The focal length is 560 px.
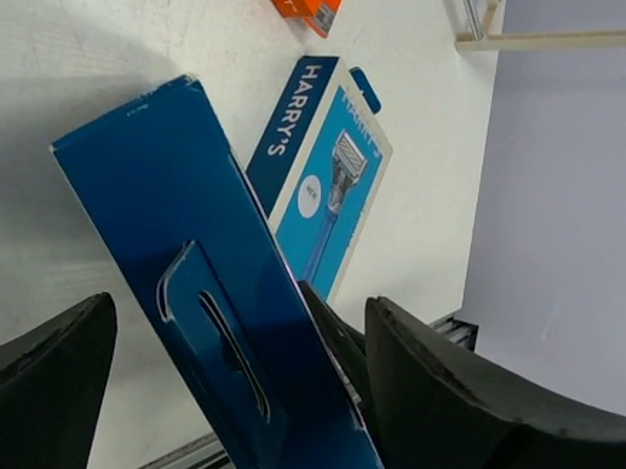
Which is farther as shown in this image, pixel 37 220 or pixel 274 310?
pixel 37 220

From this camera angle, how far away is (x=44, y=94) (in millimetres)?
240

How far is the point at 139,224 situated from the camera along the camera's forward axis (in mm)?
117

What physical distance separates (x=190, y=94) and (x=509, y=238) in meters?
0.796

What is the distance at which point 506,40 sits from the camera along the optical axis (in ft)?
2.010

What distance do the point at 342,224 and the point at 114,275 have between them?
183 mm

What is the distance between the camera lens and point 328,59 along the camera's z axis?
38.1 centimetres

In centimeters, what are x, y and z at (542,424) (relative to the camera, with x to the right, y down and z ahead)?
(2.7, 2.3, 6.9)

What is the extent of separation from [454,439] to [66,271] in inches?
9.00

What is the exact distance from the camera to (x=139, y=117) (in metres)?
0.113

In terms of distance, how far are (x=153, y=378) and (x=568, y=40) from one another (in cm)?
51.0

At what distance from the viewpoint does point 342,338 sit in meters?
0.210

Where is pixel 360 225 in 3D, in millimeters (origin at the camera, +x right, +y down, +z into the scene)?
(36, -7, 441)

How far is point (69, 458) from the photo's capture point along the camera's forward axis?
109 mm

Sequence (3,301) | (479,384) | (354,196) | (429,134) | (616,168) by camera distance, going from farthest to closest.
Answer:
1. (616,168)
2. (429,134)
3. (354,196)
4. (3,301)
5. (479,384)

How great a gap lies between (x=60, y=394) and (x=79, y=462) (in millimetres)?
22

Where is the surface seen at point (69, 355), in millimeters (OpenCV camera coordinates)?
(-50, 25, 110)

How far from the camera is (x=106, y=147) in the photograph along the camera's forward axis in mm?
112

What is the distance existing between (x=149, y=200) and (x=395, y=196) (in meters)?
0.473

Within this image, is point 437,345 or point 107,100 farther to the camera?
point 107,100

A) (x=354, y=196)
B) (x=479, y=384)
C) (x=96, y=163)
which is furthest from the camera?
(x=354, y=196)

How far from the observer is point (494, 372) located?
9.5 cm

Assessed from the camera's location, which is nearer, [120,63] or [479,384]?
[479,384]
